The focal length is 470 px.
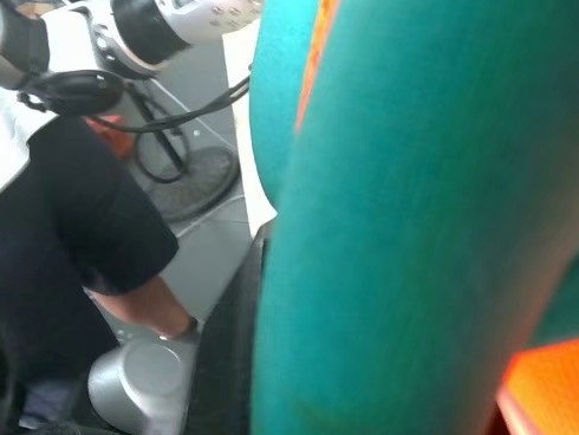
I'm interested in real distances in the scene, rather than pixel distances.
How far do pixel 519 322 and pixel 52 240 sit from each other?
0.59 m

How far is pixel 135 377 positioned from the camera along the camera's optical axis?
40.1 centimetres

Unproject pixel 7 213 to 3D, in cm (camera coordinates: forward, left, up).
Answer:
(49.8, 30.4, 0.5)

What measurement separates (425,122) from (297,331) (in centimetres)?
3.1

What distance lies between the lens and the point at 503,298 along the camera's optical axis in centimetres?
6.0

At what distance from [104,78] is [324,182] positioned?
0.33m

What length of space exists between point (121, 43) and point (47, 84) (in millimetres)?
62

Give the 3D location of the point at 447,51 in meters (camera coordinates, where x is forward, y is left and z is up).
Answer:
(0.052, -0.018, 0.019)

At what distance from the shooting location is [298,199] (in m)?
0.06

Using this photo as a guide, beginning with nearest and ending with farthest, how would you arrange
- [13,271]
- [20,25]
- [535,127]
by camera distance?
[535,127], [20,25], [13,271]

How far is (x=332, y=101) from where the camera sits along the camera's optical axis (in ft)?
0.19

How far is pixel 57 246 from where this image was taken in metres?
0.57

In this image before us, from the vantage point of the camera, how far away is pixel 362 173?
0.06m

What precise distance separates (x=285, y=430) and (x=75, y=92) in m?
0.35

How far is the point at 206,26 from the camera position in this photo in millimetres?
317

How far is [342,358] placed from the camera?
58mm

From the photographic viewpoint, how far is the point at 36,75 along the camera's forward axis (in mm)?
329

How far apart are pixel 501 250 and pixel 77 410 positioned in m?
0.43

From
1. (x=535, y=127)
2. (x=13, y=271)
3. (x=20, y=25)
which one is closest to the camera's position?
(x=535, y=127)

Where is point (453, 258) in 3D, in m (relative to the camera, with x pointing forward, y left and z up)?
(0.056, -0.020, -0.005)

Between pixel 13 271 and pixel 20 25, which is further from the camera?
pixel 13 271

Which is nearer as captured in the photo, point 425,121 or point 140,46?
point 425,121

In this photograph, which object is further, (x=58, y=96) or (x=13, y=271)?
(x=13, y=271)
